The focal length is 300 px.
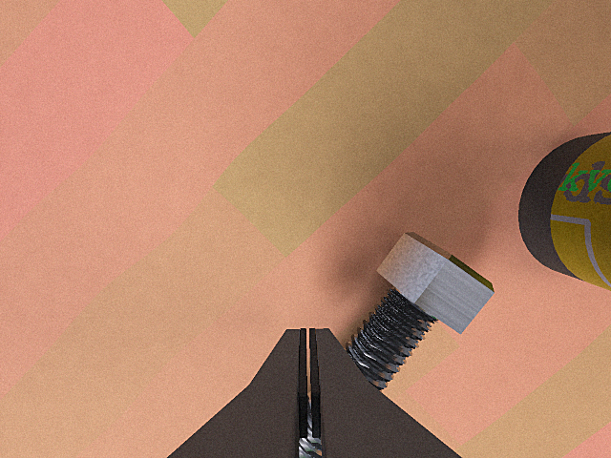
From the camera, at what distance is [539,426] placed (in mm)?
133

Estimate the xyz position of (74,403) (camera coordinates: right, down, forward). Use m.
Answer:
(-0.095, 0.072, 0.123)

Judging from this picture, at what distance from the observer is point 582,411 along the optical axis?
0.133m

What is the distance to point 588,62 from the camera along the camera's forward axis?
10.8 centimetres

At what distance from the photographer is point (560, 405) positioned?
0.132 m

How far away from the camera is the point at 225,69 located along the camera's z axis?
0.343 ft

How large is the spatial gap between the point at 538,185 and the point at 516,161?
0.47 inches

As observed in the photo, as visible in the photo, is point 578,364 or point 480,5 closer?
point 480,5

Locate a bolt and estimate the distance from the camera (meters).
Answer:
(401, 317), 0.098 meters

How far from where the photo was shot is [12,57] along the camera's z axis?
102mm

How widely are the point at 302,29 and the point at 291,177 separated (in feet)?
0.167

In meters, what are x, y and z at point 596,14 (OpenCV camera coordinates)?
(0.103, -0.076, 0.106)

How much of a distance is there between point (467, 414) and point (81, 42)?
209 mm

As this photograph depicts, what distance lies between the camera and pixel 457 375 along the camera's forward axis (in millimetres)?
127

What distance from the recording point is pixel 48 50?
0.102 m

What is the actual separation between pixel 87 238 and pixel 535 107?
0.174 metres

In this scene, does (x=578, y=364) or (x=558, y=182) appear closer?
(x=558, y=182)
